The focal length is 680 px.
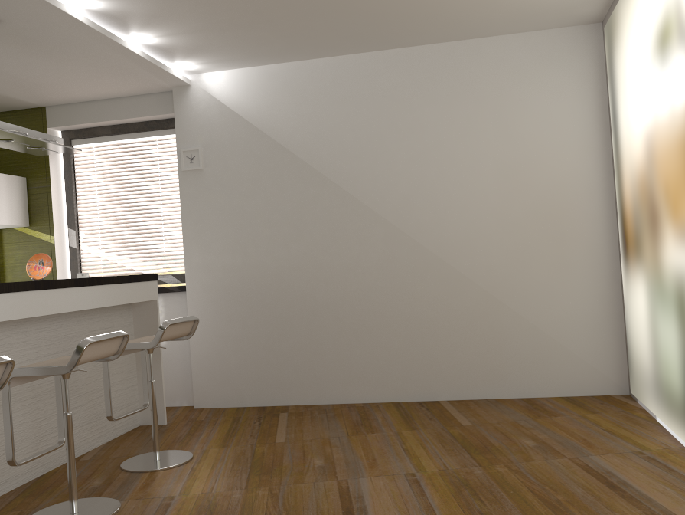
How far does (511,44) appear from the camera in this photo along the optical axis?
511 cm

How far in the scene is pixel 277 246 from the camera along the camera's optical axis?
5490 mm

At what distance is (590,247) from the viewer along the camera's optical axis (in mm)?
5007

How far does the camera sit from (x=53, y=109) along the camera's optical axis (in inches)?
237

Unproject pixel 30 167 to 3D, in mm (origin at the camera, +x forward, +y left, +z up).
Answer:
(6053, 2758, 794)

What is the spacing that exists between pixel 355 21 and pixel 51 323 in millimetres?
2785

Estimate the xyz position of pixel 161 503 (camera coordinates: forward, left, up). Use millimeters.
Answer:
(3340, 887, -1204)

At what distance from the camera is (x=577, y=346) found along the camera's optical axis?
16.5ft

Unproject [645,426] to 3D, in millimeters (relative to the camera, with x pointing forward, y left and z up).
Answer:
(4069, -1833, -1021)

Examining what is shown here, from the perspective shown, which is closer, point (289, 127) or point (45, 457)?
point (45, 457)

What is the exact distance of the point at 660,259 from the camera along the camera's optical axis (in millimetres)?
3762

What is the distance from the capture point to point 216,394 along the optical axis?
5.60m

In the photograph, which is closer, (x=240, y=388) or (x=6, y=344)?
(x=6, y=344)

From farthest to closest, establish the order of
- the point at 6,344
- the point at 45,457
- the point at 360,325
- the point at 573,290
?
the point at 360,325, the point at 573,290, the point at 45,457, the point at 6,344

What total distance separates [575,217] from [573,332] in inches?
34.0

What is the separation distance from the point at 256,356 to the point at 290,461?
1723 millimetres

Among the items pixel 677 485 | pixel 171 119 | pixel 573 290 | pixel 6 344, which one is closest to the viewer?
pixel 677 485

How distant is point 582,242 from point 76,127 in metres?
4.40

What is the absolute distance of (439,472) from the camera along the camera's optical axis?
350 centimetres

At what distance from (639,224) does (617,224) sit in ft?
2.63

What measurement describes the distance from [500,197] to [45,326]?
3.28m

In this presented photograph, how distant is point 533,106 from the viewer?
5083 mm

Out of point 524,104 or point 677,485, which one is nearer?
point 677,485
